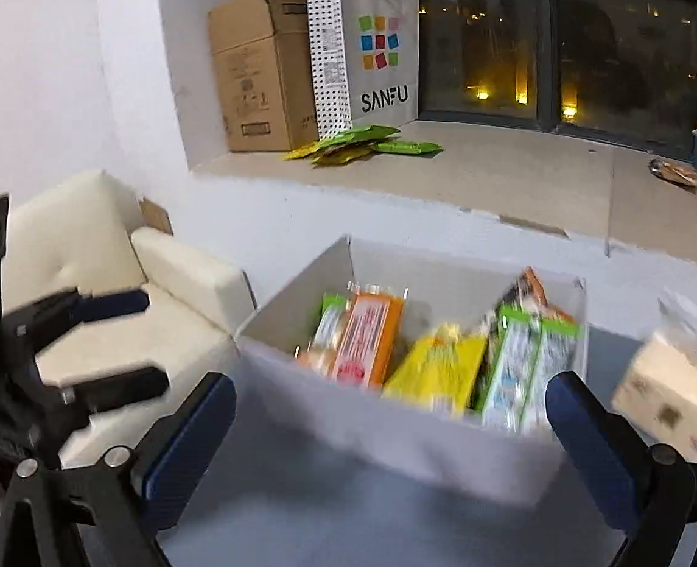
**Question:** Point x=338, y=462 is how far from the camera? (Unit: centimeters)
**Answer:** 33.2

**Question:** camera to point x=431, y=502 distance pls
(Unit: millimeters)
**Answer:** 282

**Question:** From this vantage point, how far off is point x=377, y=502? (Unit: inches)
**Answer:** 11.5

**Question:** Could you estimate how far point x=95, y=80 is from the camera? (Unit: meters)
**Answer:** 0.956

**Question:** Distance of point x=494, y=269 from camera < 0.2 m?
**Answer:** no

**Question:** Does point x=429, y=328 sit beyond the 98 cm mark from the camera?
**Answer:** no

